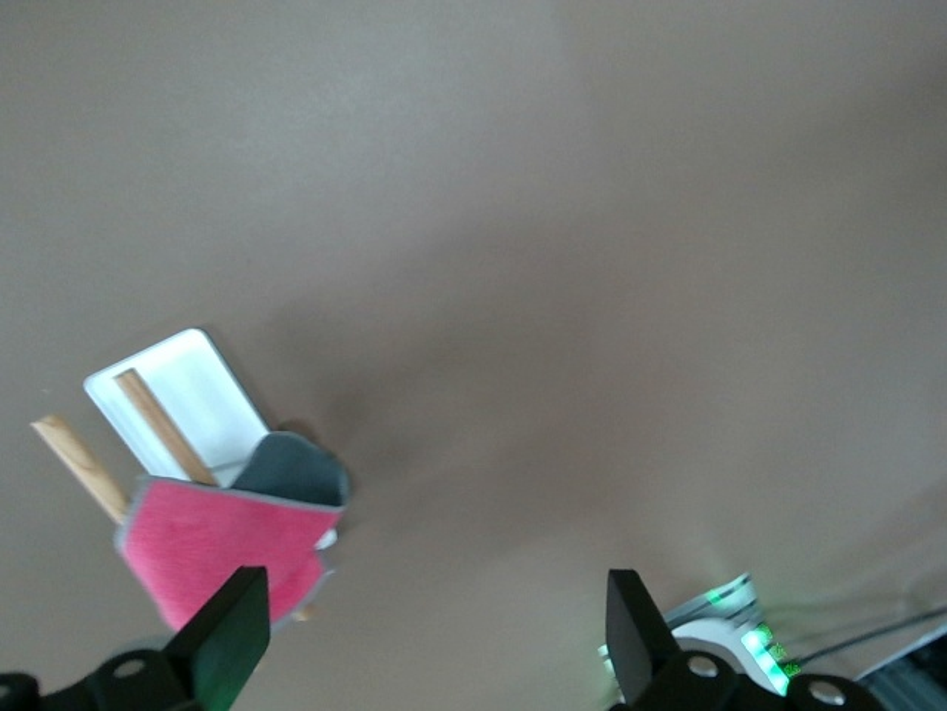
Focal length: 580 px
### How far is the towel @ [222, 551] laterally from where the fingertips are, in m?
left: 0.173 m

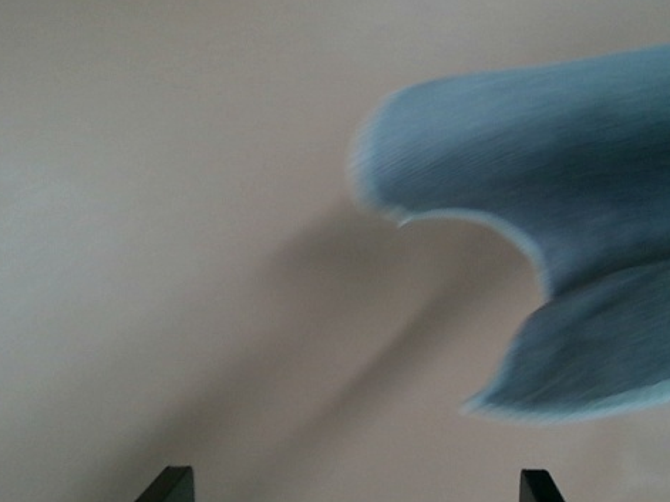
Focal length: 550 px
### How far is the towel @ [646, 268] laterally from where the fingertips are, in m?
right: 0.129 m

